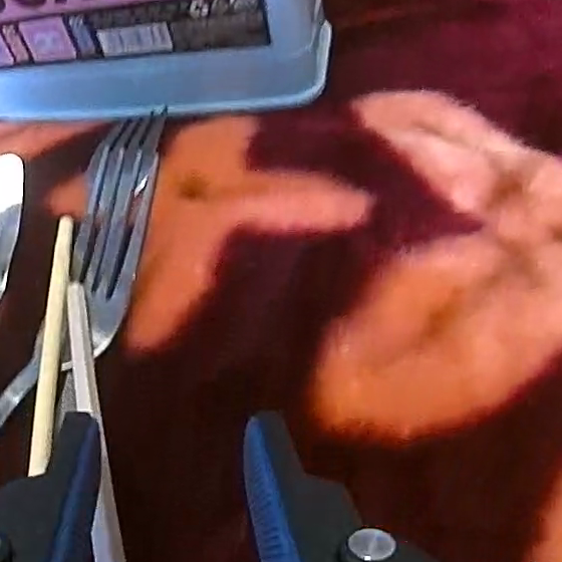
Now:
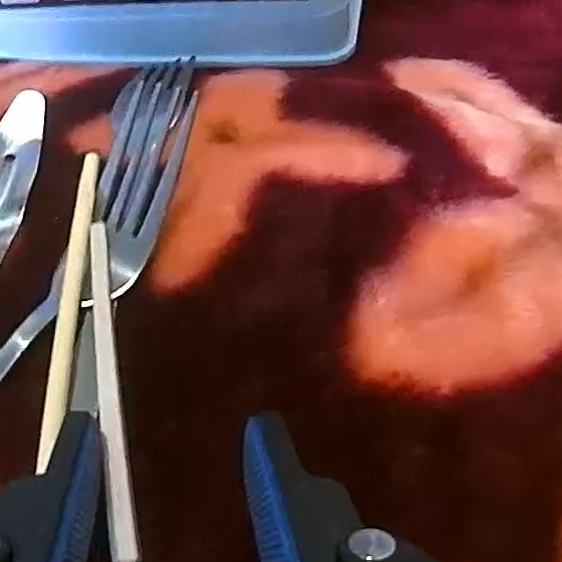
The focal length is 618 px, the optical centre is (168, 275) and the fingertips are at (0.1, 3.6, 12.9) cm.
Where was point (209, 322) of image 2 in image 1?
[181, 380]
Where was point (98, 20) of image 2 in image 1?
[72, 77]
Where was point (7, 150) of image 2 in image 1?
out of view
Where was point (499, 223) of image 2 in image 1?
[464, 260]
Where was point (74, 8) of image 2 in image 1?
[48, 68]
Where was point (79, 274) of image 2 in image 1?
[58, 337]
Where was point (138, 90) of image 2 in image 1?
[112, 148]
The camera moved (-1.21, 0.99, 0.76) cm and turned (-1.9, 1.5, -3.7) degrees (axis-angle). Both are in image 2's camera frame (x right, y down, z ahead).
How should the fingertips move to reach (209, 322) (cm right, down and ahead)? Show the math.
Match in image 1: (181, 380)
Lens distortion: small
Without the rotation = (181, 380) rotated by (1.9, -1.5, 3.7) degrees = (159, 359)
Shift in x = 159 - 209 = -50 px
Pixels from centre = 159 - 168 = -9 px
Depth = (focal length * move right - pixels from centre * move ahead) / shift = (618 * (-1.21) - (-9) * 0.76) / (-50) = (-747.78 - (-6.84)) / (-50) = -740.94 / (-50) = 14.8 cm
Right of the camera = (x - centre x) * depth / focal length = (209 - 168) * 14.8 / 618 = 1.0 cm
Down from the camera = (y - centre y) * depth / focal length = (322 - 275) * 14.8 / 618 = 1.1 cm
Offset = (right, down, depth) - fingertips = (1.0, 1.1, 14.8) - (0.1, 3.6, 12.9) = (0.9, -2.5, 1.9) cm
Between the fingers? no
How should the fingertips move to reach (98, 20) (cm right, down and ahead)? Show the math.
Match in image 1: (72, 77)
Lens distortion: significant, but it mostly cancels in the depth
Without the rotation = (72, 77) rotated by (1.9, -1.5, 3.7) degrees = (68, 47)
Shift in x = 68 - 98 = -30 px
Pixels from centre = 68 - 168 = -100 px
Depth = (focal length * move right - pixels from centre * move ahead) / shift = (618 * (-1.21) - (-100) * 0.76) / (-30) = (-747.78 - (-76)) / (-30) = -671.78 / (-30) = 22.4 cm
Right of the camera ~ -2.7 cm
Down from the camera ~ -9.9 cm
Offset = (right, down, depth) - fingertips = (-2.7, -9.9, 22.4) - (0.1, 3.6, 12.9) = (-2.8, -13.5, 9.5) cm
Between the fingers? no
